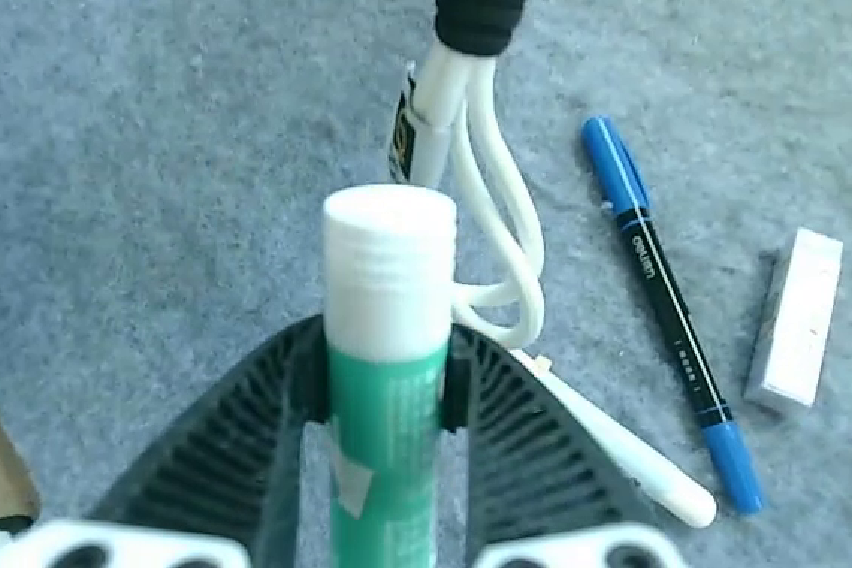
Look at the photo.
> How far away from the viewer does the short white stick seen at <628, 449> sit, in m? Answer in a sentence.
From where the picture was taken, the short white stick seen at <628, 449> is about 0.200 m away.
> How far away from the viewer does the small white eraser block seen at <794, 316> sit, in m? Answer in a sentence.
From where the picture was taken, the small white eraser block seen at <794, 316> is about 0.213 m away.
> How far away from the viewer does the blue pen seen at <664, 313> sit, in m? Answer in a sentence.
From where the picture was taken, the blue pen seen at <664, 313> is about 0.222 m away.
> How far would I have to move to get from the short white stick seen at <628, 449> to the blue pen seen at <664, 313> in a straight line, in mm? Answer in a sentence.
The blue pen seen at <664, 313> lies at a distance from the short white stick seen at <628, 449> of about 47 mm.
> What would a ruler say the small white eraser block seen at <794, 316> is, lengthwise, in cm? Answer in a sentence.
The longest visible dimension of the small white eraser block seen at <794, 316> is 6.1 cm.
